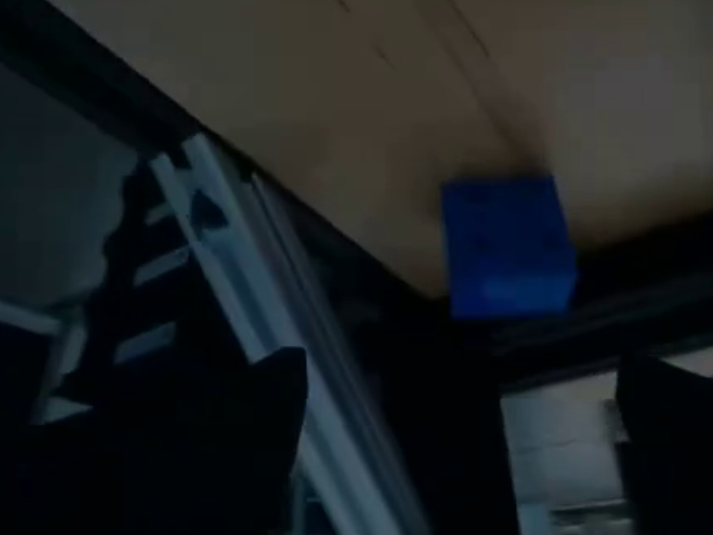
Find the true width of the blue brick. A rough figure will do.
31 millimeters
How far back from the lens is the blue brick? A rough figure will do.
132 millimeters
